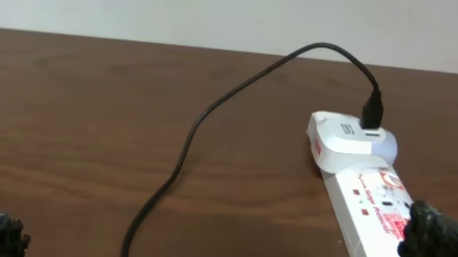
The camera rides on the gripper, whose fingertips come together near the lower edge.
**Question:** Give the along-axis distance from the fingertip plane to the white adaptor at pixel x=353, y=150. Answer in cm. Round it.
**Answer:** 21 centimeters

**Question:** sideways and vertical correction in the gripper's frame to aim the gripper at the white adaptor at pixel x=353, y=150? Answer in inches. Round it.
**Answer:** right by 5 inches, then down by 4 inches

